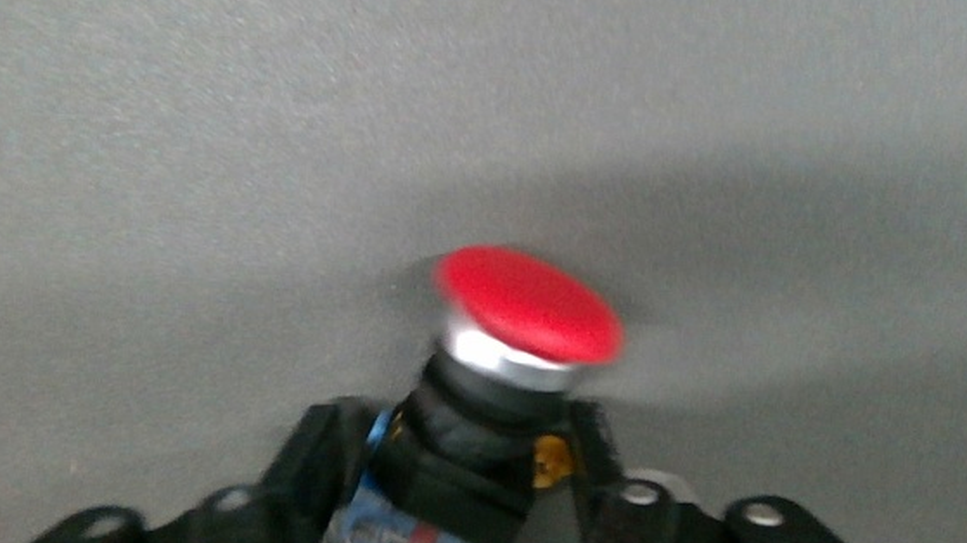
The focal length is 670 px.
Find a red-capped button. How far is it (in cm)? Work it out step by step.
Position in the image: (525, 301)
Edge pixels: (441, 261), (617, 349)
Apparent size = √((617 − 441)² + (349 − 261)²) = 197 px
Physical size ≈ 3.8 cm
Distance from the camera = focal length × physical size / apparent size = 670 × 3.8 / 197 = 12.9 cm
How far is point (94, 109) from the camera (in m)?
0.153
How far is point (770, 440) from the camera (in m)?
0.160
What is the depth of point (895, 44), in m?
0.146
